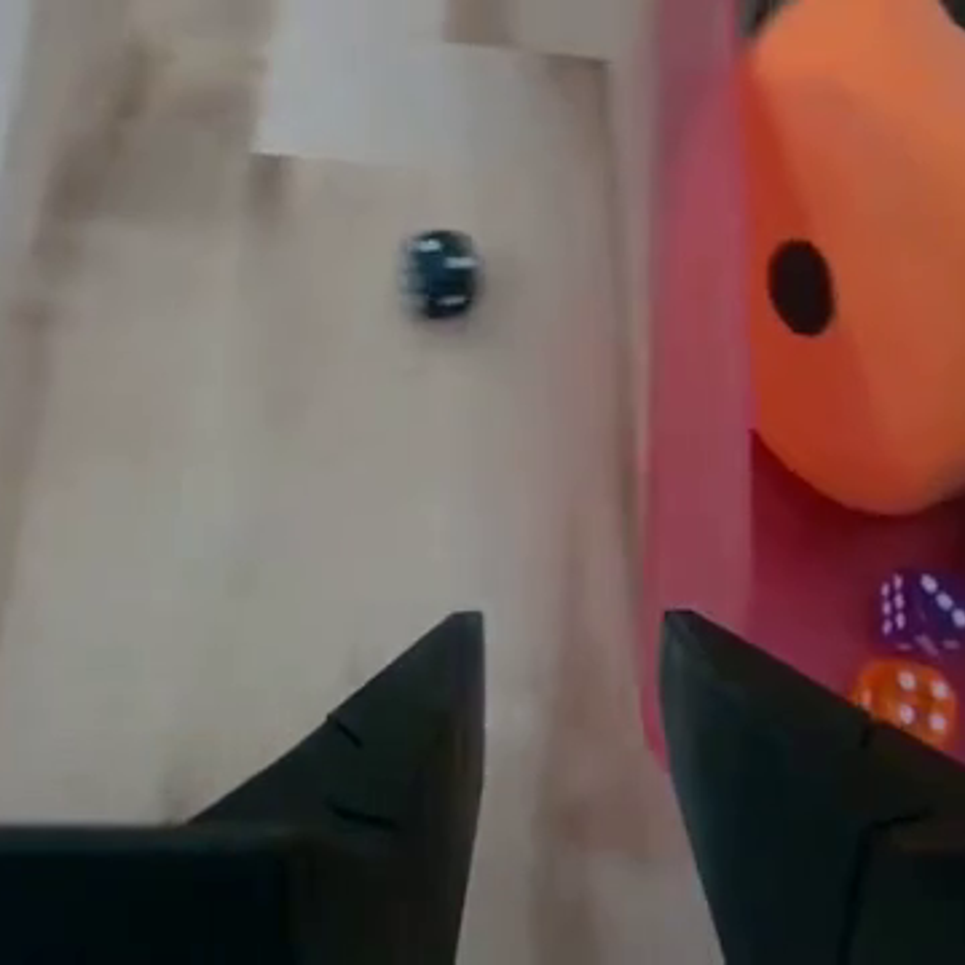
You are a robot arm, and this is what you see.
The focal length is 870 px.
> What two moves in the plane perpendicular to the gripper's axis would put the TCP in line with the orange die at [907, 695]? Tell me briefly.
Shift it 6.8 centimeters to the right and 3.9 centimeters down.
> What distance along the pointing axis separates the jaws from the orange die at [907, 695]? Tell me briefly.
4.7 centimeters in the pointing direction.
